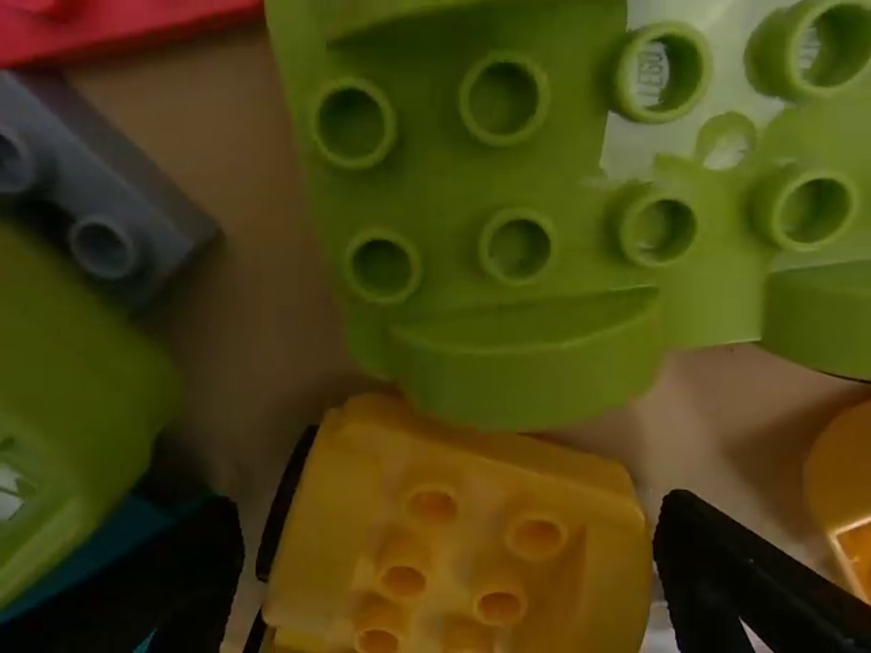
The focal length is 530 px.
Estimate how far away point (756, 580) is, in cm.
6.5
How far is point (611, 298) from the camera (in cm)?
6.5
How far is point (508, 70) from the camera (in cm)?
5.6
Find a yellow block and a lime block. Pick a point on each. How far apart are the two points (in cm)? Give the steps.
Yellow block: pixel (592, 558), depth ≈ 8.2 cm
Lime block: pixel (82, 395), depth ≈ 6.4 cm
Difference across the image ≈ 7.2 cm
Depth difference = 8.2 - 6.4 = 1.8 cm
Total distance = √(difference across the image² + depth difference²) = √(7.2² + 1.8²) = 7.4 cm
